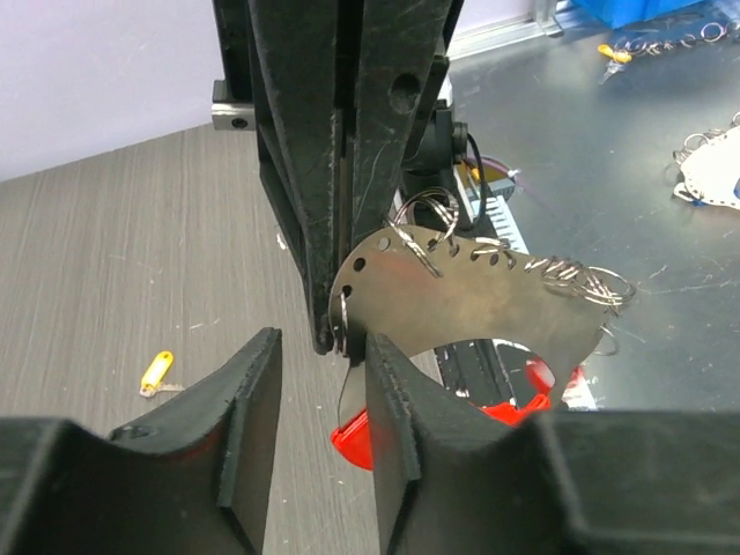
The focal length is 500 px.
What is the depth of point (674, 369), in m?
0.456
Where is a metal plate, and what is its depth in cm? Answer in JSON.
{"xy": [490, 301], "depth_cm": 16.9}
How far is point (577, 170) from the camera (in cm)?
60.0
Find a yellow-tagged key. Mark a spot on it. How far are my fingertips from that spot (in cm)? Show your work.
Where the fingertips would meet: at (321, 340), depth ~ 14.9 cm
Yellow-tagged key: at (150, 386), depth ~ 56.9 cm
Ahead = object depth - fingertip depth = 56.9 - 14.9 = 42.0 cm
Right of the fingertips ~ -20.1 cm
Down from the fingertips ~ 10.3 cm
Total distance = sqrt(ahead**2 + right**2 + down**2) = sqrt(42.0**2 + (-20.1)**2 + 10.3**2) = 47.7 cm
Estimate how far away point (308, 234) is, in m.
0.143
